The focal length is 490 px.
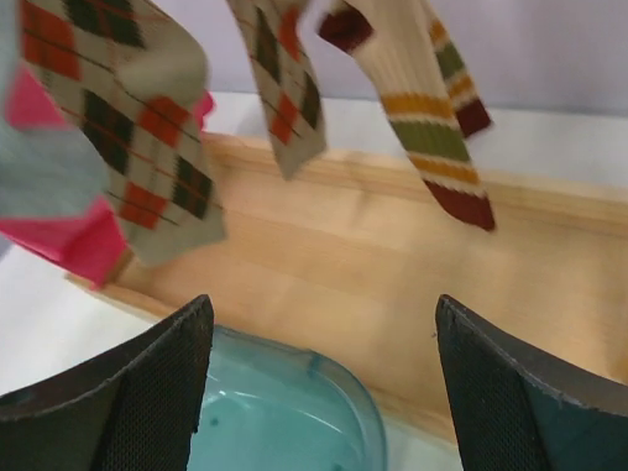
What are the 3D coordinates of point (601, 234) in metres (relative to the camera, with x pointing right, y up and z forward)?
(0.251, 0.001, 0.412)

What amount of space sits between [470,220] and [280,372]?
201 millimetres

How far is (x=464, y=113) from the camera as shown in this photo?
1.274 ft

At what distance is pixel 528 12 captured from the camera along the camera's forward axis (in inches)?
18.28

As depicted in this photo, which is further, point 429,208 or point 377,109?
point 377,109

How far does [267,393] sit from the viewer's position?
0.437 m

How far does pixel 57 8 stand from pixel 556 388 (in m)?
0.275

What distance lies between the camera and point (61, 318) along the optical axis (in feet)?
1.937

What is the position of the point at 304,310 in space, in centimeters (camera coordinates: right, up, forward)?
(-0.9, -7.4, 47.4)

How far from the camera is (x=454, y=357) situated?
0.128 m

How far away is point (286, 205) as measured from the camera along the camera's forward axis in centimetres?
56.3

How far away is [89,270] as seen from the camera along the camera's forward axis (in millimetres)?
508

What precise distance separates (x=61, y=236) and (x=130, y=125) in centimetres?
24.0

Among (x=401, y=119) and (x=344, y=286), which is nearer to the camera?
(x=401, y=119)

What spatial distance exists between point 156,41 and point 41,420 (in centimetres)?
25.7

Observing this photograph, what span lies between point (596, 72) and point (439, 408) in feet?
1.222

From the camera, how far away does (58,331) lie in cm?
57.9

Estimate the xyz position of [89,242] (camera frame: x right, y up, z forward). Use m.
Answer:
(-0.238, -0.008, 0.517)

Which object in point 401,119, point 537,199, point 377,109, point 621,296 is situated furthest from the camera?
point 377,109

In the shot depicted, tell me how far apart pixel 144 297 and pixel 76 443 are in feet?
1.464

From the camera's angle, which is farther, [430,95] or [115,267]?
[115,267]

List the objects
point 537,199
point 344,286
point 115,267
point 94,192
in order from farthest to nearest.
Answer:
point 115,267 > point 344,286 > point 537,199 > point 94,192

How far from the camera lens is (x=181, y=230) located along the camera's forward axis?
381mm
